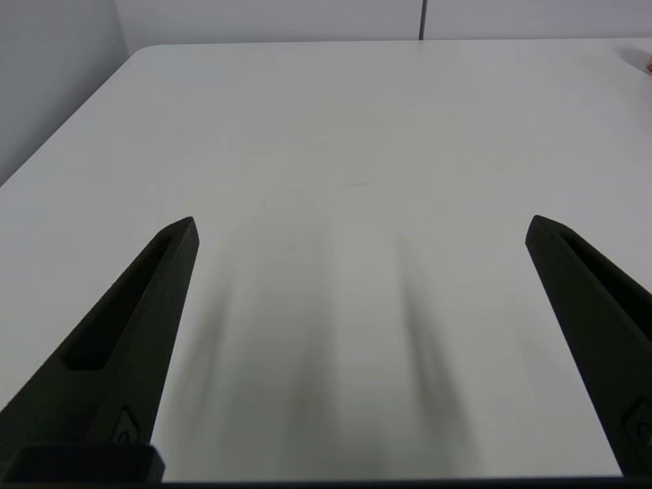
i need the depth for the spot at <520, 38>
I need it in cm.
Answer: 57.8 centimetres
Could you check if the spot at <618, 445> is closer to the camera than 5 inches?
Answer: yep
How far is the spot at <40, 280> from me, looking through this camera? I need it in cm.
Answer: 26.0 centimetres
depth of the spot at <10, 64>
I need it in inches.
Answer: 15.0 inches
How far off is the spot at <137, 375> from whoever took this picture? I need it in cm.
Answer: 8.0 centimetres
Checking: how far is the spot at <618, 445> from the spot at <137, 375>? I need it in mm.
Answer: 92 millimetres
